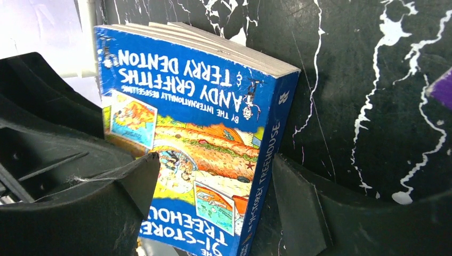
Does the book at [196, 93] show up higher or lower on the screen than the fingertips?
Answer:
Higher
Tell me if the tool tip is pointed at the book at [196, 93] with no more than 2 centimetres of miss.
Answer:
No
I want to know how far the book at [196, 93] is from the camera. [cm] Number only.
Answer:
13.8
